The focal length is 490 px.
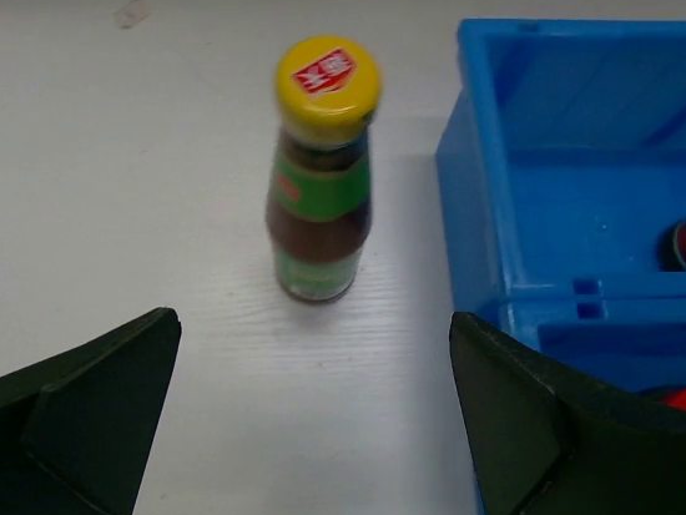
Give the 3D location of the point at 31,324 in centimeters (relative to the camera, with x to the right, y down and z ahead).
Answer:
(-19.6, 4.2, 30.0)

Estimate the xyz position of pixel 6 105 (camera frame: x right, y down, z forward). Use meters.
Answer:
(-0.246, -0.111, 0.350)

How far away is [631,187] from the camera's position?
1.182 feet

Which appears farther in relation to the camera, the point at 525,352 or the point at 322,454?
the point at 322,454

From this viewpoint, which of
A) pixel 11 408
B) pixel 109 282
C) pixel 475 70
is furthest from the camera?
pixel 109 282

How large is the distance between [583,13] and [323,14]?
0.714 feet

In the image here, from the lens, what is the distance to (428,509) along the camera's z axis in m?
0.282

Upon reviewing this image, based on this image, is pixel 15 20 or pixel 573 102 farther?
pixel 15 20

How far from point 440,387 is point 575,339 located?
0.304 ft

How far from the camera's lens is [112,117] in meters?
0.352

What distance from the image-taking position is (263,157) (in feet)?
1.145

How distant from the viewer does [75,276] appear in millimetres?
311

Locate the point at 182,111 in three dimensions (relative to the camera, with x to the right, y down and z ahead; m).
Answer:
(-0.118, -0.107, 0.357)

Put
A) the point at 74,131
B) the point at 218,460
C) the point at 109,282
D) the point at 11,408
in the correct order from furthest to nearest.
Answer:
the point at 74,131
the point at 109,282
the point at 218,460
the point at 11,408

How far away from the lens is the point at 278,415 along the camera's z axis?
0.293 metres

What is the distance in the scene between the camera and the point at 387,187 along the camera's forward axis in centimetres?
34.9

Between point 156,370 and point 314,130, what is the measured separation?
3.28 inches

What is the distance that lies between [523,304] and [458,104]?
0.143 m

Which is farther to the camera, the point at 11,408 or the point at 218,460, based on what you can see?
the point at 218,460

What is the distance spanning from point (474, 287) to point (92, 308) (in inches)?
9.25

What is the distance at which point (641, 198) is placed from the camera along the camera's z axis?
1.174ft

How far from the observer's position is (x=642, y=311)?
21.3 cm

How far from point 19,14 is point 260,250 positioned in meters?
0.278
